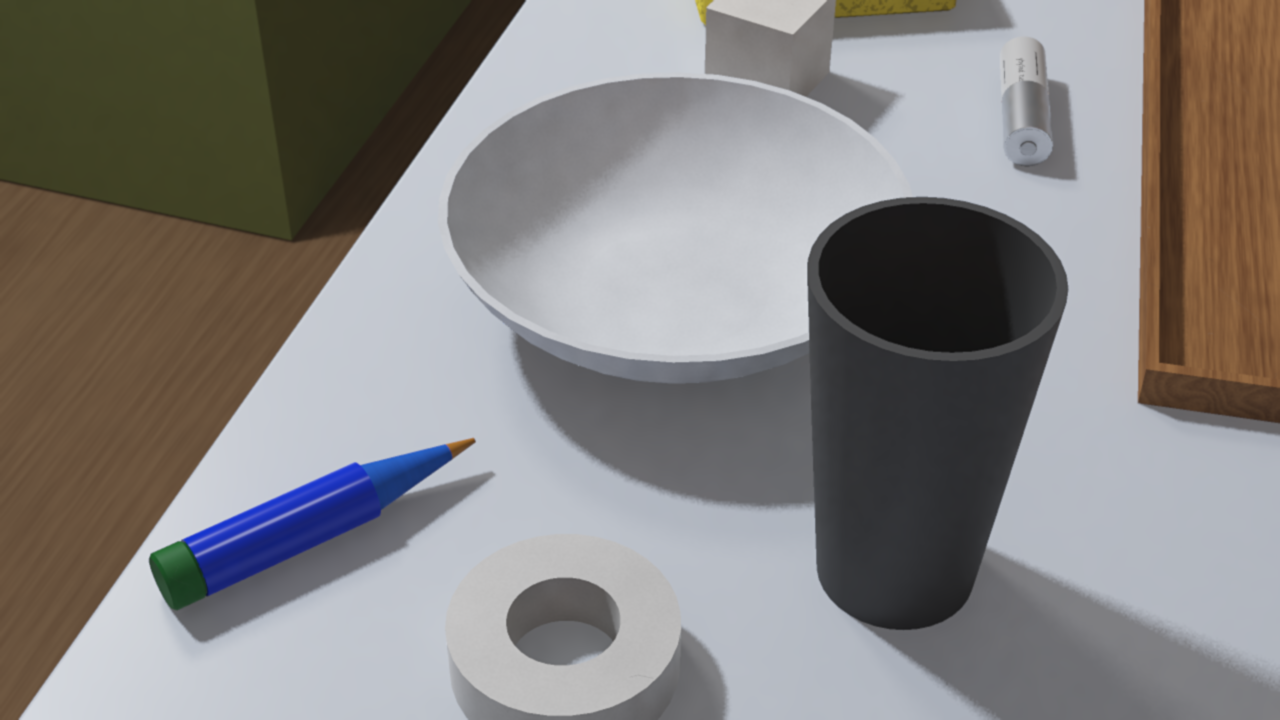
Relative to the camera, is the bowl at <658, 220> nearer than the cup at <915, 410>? no
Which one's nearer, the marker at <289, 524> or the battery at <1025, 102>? the marker
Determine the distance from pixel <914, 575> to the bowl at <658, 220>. 20.6 centimetres
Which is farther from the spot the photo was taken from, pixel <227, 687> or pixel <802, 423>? pixel <802, 423>
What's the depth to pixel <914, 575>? 51.7 centimetres
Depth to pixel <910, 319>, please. 52.4 centimetres
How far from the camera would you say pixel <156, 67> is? 181.7 centimetres
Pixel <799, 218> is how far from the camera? 66.5 centimetres
